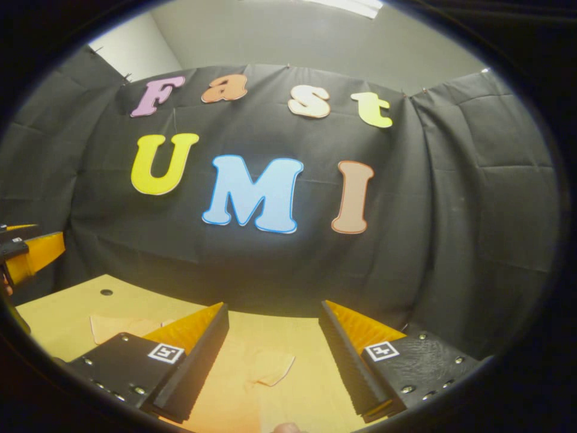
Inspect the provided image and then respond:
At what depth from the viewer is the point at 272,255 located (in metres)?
0.66

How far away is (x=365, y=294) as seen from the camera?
671 millimetres

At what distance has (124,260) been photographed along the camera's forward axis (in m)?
0.57

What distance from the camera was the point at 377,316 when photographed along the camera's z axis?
2.138ft

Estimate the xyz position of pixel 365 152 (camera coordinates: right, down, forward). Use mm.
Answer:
(325, -304, 722)

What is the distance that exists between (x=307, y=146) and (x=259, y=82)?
1.783 feet

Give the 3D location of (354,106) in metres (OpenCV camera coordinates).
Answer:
(0.338, -0.616, 0.769)

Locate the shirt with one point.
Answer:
(120, 326)

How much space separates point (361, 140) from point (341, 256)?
554mm

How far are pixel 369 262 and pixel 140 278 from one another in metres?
0.94

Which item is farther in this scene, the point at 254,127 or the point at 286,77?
the point at 286,77

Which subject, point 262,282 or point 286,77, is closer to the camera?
point 262,282

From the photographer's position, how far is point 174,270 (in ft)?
2.00

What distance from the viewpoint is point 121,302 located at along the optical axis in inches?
16.06

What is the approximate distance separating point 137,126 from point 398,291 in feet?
5.11

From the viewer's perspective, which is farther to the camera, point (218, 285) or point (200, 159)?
point (200, 159)

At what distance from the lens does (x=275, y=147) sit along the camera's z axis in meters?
0.71

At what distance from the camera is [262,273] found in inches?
25.49
